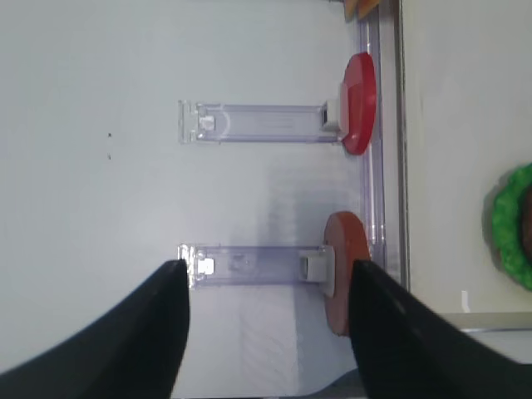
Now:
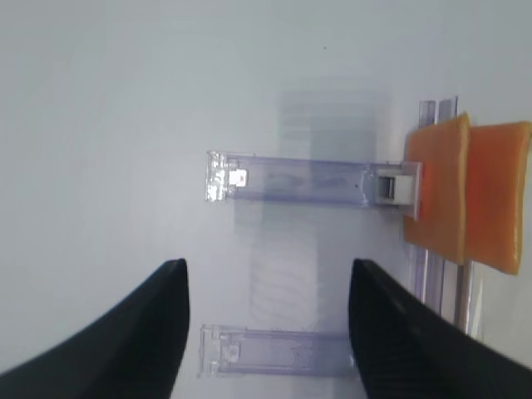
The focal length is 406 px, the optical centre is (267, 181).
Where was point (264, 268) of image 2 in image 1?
[233, 53]
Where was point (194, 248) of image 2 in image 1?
[172, 37]
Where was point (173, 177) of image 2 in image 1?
out of view
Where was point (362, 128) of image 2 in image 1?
out of view
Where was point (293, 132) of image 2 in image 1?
out of view
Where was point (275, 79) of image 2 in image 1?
out of view
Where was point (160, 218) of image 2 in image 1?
[141, 12]
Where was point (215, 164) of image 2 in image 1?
out of view
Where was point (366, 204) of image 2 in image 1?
out of view
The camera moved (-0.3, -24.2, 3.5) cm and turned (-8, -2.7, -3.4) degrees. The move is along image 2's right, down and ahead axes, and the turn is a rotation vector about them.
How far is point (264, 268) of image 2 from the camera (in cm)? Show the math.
Match in image 1: (233, 53)
Lens distortion: small
Corrected for the turn = (233, 53) rotated by (8, 2.7, 3.4) degrees = (261, -14)
Disparity in y = -14 - 268 = -282 px
Pixels from centre = -14 - 181 = -195 px
Depth = (focal length * move down - pixels from centre * move ahead) / disparity = (406 * (-24.2) - (-195) * 3.5) / (-282) = (-9825.2 - (-682.5)) / (-282) = -9142.7 / (-282) = 32.4 cm
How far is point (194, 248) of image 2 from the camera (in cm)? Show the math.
Match in image 1: (172, 37)
Lens distortion: small
Corrected for the turn = (172, 37) rotated by (8, 2.7, 3.4) degrees = (198, -34)
Disparity in y = -34 - 248 = -282 px
Pixels from centre = -34 - 181 = -215 px
Depth = (focal length * move down - pixels from centre * move ahead) / disparity = (406 * (-24.2) - (-215) * 3.5) / (-282) = (-9825.2 - (-752.5)) / (-282) = -9072.7 / (-282) = 32.2 cm
